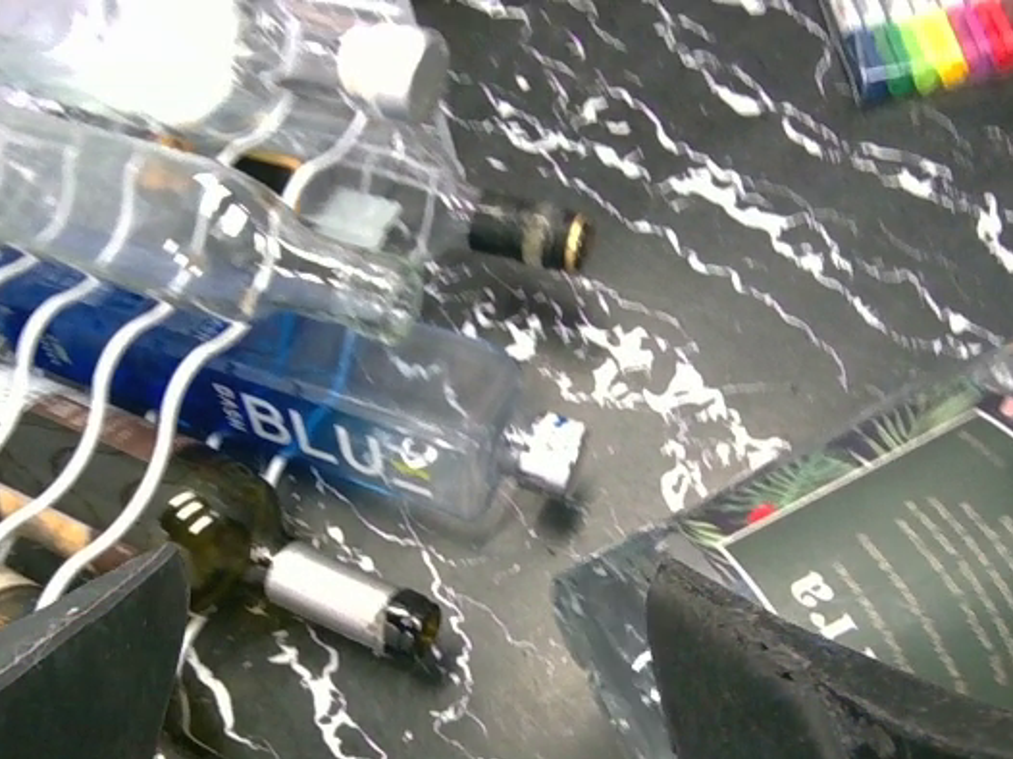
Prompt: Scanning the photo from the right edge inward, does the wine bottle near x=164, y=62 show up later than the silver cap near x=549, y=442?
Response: yes

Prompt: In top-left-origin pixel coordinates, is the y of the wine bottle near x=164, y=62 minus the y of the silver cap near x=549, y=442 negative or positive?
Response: negative

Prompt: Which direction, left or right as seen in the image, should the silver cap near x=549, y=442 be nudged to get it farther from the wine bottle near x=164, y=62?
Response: right

